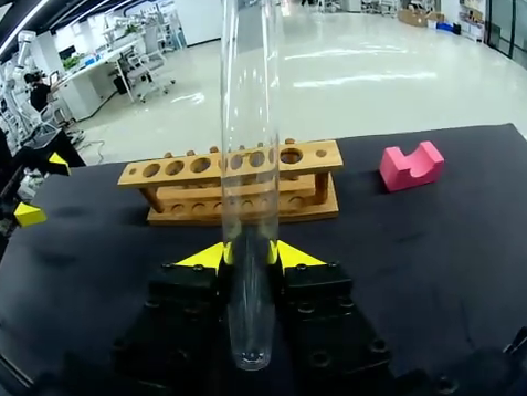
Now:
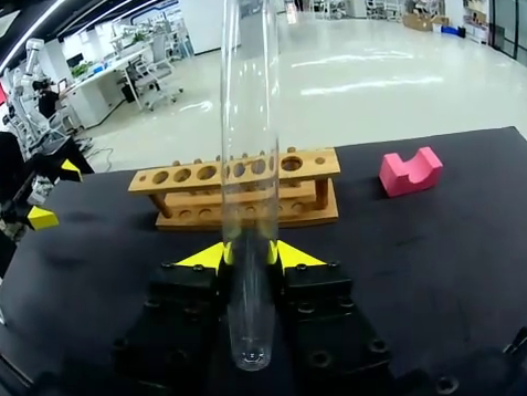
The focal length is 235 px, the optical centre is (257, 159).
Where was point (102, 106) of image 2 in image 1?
[93, 98]
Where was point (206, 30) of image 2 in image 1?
[199, 22]
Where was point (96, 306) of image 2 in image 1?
[87, 306]
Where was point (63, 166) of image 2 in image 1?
[51, 159]
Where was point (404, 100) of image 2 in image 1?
[398, 94]
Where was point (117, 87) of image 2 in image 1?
[109, 79]
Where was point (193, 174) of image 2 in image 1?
[186, 166]
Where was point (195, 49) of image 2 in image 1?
[187, 40]
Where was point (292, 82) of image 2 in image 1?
[285, 74]
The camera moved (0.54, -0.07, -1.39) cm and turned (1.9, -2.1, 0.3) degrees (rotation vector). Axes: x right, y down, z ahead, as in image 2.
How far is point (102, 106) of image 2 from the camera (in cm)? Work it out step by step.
In image 1: (93, 98)
Lens distortion: too large to triangulate
Depth ≈ 304.2 cm
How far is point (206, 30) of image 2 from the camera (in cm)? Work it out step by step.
In image 1: (199, 22)
Lens distortion: too large to triangulate
Depth ≈ 431.8 cm
